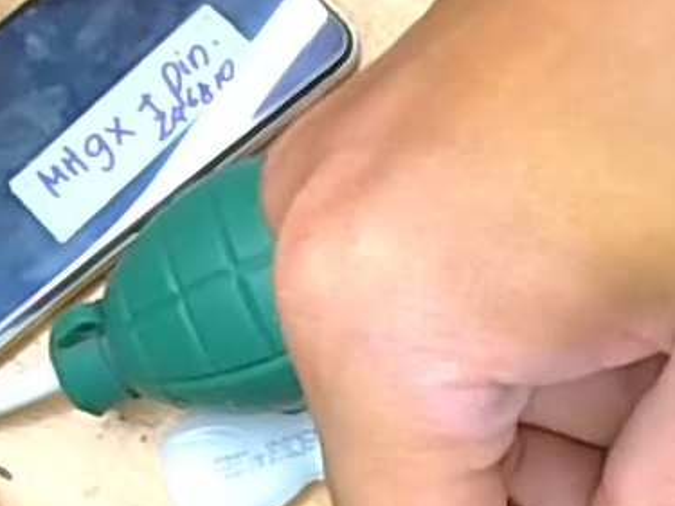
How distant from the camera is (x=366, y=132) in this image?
0.443ft

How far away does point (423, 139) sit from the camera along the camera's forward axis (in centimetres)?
12.8

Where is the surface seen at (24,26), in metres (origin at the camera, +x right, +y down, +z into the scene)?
(-0.090, -0.065, 0.329)

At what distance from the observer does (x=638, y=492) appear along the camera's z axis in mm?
155

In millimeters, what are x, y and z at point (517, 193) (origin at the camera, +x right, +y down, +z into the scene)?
(19, -6, 122)

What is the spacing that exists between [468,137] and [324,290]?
0.02m

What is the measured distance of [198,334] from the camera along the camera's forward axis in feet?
0.88

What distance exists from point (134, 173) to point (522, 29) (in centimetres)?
20.7

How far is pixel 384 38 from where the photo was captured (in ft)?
1.12

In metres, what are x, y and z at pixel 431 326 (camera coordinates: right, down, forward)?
(0.010, 0.008, 0.125)

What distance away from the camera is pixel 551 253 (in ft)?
0.40

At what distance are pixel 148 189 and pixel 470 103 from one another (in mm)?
203

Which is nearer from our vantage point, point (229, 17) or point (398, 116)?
point (398, 116)

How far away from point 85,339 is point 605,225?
189 mm

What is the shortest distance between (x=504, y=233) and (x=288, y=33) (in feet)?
0.71

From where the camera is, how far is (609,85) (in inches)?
4.80

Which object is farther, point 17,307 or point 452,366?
point 17,307

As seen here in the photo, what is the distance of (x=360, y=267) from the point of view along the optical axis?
125 mm

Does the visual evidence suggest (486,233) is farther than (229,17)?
No

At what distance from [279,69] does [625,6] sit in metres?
0.21

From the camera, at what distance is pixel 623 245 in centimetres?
12.2
